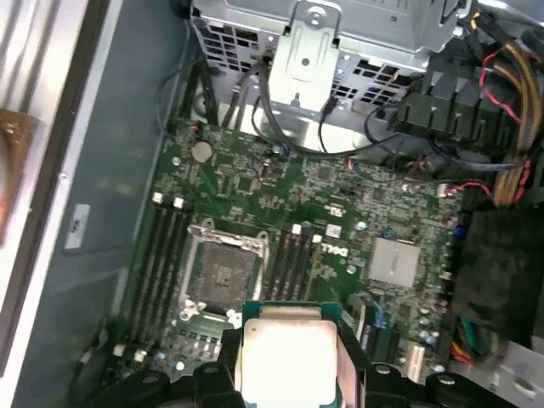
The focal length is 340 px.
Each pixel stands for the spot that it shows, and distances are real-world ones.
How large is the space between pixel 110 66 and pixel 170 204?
0.147 metres

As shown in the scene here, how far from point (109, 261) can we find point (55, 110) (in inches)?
5.52

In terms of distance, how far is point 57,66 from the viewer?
360 mm

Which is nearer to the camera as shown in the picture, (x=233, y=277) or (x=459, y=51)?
(x=459, y=51)

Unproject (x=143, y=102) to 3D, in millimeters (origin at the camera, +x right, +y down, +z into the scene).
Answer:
(-102, -84, 268)

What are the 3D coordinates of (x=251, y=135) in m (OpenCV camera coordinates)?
(-0.019, -0.072, 0.340)

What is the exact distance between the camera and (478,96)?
0.265 m

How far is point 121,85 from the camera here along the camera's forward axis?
0.221 meters

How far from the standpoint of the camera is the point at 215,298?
0.326 m

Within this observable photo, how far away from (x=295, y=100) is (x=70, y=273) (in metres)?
0.202

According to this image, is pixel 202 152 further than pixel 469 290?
Yes

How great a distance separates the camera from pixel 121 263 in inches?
12.25

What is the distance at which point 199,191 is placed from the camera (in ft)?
1.098

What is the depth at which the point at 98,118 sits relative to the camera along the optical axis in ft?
0.654

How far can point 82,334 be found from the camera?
0.889ft

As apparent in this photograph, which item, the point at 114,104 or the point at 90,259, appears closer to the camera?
the point at 114,104

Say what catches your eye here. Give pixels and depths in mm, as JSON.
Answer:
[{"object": "cpu", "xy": [287, 354], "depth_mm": 150}, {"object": "empty socket", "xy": [222, 274], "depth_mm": 328}]

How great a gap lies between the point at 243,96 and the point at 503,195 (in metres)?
0.258
